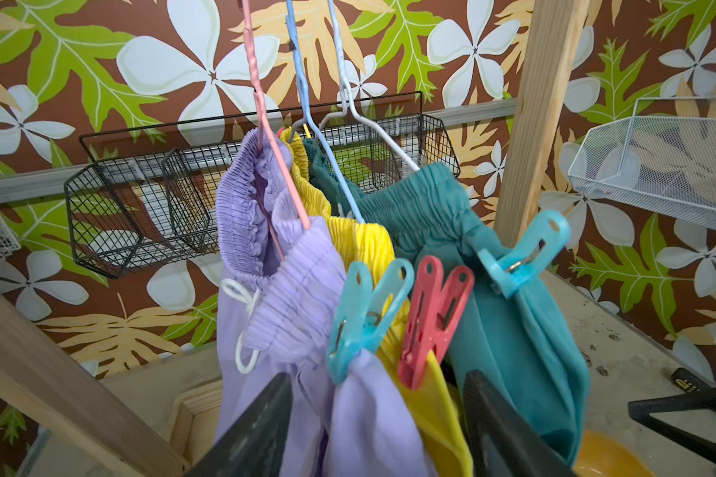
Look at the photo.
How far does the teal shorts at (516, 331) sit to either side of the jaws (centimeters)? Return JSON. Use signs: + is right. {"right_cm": 6.3}
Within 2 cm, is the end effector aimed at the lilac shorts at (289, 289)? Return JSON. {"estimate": false}
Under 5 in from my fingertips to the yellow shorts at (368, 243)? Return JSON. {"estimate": true}
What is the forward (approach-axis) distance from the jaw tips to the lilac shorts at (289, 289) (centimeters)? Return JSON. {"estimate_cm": 3.2}
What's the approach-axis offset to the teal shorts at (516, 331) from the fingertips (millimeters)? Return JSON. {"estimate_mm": 29}
